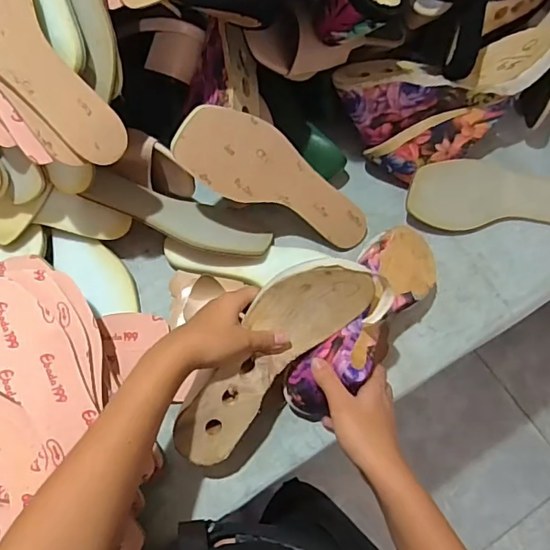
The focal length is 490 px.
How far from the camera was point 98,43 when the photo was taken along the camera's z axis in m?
0.45

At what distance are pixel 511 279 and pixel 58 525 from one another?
0.54 m

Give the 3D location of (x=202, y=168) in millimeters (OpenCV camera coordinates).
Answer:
(-75, -109, 505)

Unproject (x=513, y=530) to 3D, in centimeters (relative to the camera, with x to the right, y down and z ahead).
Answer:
(56.8, 61.2, 119.8)

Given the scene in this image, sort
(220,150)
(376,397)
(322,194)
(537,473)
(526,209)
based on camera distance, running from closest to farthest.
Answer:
(376,397)
(220,150)
(322,194)
(526,209)
(537,473)

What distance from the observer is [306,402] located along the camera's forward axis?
0.49 m

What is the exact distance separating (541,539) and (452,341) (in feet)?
3.12

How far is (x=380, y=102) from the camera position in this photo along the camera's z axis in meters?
0.56

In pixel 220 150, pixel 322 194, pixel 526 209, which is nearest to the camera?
pixel 220 150

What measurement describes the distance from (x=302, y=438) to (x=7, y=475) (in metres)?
0.29

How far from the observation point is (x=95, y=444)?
336 millimetres

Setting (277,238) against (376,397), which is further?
(277,238)

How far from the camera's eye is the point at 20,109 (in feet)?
1.37

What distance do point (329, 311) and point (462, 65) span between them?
1.021 ft

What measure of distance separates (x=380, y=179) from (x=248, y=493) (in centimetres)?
40.9

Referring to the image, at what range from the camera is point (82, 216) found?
538mm

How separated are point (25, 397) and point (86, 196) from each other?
0.735 feet

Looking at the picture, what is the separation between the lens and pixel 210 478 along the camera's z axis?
50.2cm

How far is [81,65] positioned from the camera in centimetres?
43.7

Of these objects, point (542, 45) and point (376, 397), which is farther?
point (542, 45)

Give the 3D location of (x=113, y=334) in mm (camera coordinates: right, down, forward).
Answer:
(-181, 67, 534)

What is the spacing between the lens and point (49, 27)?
0.43 m

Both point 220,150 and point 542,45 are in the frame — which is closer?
point 220,150
